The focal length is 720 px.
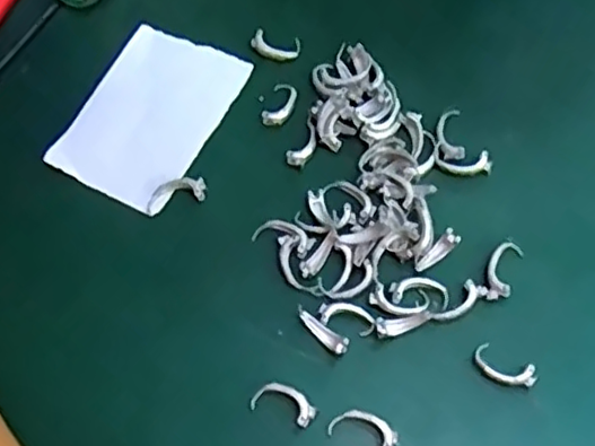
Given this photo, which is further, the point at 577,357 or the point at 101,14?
the point at 101,14

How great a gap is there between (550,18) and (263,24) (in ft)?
0.394

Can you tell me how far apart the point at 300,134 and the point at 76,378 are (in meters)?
0.123

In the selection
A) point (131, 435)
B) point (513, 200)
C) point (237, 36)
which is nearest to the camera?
point (131, 435)

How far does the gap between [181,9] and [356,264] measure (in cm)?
13.6

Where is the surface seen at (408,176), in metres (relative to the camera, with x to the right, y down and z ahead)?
(0.042, -0.018, 0.272)

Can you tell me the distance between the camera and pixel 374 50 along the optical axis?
0.962 ft

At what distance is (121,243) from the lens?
27.4 centimetres

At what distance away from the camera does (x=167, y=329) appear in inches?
10.09

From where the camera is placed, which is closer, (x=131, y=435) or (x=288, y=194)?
(x=131, y=435)

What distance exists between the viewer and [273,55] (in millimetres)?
298

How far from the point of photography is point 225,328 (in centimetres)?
25.4

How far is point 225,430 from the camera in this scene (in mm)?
242

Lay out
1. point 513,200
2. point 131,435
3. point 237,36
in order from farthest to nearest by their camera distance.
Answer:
point 237,36 > point 513,200 > point 131,435

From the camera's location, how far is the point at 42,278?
0.263 m

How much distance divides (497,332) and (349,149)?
89 mm

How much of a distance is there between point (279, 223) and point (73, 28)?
0.130 meters

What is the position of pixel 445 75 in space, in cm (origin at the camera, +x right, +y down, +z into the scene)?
(6.0, -6.0, 29.1)

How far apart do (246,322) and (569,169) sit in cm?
13.6

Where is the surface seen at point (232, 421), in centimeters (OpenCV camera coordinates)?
(-2.2, 6.8, 24.3)

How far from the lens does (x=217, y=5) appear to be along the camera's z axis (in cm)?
30.5

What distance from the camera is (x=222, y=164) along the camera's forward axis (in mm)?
284

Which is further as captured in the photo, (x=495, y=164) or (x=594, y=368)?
(x=495, y=164)
